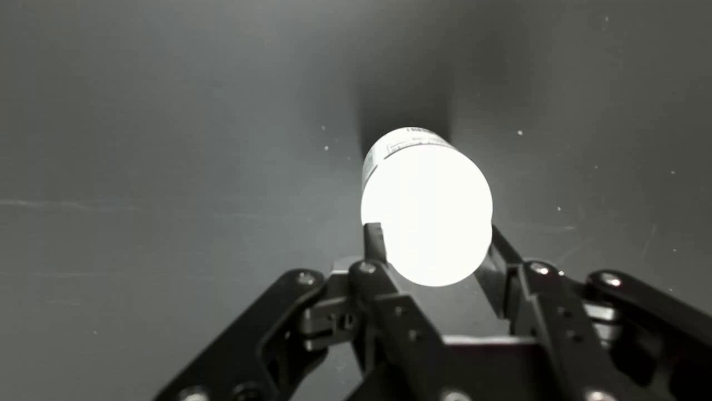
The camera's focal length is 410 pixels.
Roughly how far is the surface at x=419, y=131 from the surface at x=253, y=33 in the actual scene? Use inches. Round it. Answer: ~4 in
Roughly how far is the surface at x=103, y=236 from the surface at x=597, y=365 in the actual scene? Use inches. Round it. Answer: ~12 in
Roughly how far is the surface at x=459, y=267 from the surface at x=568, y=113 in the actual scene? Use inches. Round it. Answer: ~6 in
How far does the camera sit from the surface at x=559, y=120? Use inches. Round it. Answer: ~10 in
